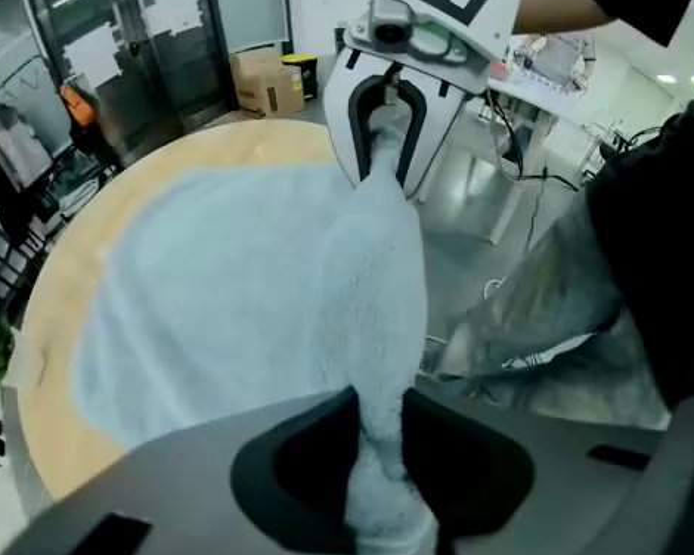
Query: From the camera, how far is point (217, 161)?
Options: 17 centimetres | 29 centimetres | 10 centimetres
Result: 29 centimetres
Query: From the camera, how far is point (452, 281)?
Options: 54 centimetres | 99 centimetres
Result: 99 centimetres
Query: From the camera, how far is point (272, 81)?
Options: 284 centimetres | 107 centimetres | 175 centimetres
Result: 175 centimetres
Query: From the camera, how far is point (285, 142)?
Options: 47 centimetres | 71 centimetres | 31 centimetres
Result: 31 centimetres
